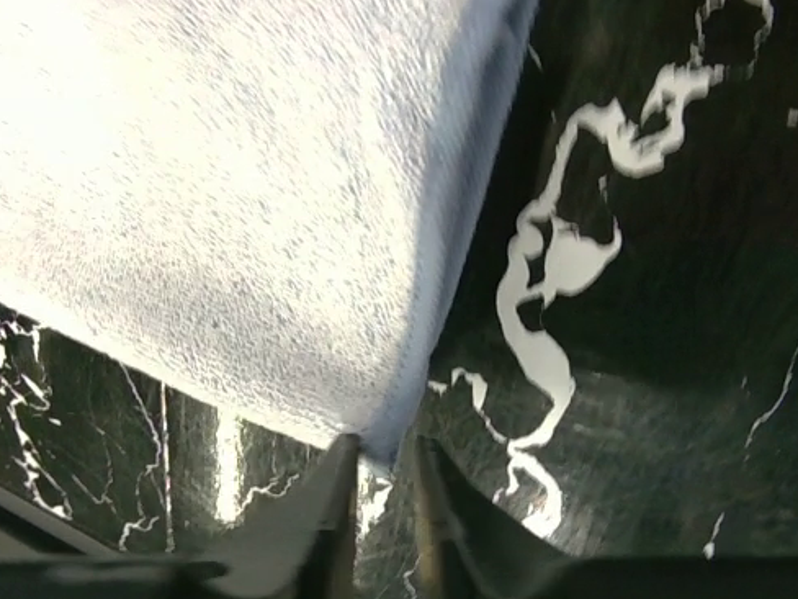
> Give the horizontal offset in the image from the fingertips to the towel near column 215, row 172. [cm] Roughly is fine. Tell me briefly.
That's 4 cm left.
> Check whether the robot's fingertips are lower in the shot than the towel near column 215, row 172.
Yes.
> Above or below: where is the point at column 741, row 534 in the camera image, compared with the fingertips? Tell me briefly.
The point at column 741, row 534 appears below the fingertips in the camera image.
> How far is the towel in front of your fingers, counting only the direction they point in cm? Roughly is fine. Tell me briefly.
Estimated 5 cm.
